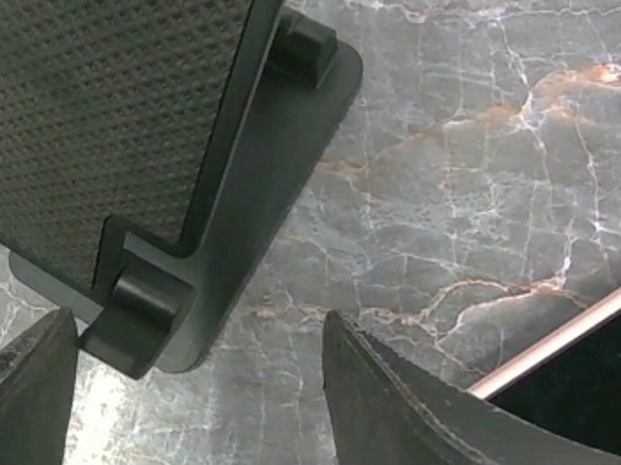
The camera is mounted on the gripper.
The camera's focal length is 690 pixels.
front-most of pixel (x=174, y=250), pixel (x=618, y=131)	Pixel (x=174, y=250).
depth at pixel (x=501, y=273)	214 millimeters.
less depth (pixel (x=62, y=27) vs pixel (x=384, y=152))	Pixel (x=62, y=27).
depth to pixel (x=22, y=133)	132 millimeters.
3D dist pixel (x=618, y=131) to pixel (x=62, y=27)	170 millimeters.
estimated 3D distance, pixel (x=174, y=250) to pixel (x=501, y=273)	113 millimeters.
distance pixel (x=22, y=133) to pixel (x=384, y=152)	118 millimeters.
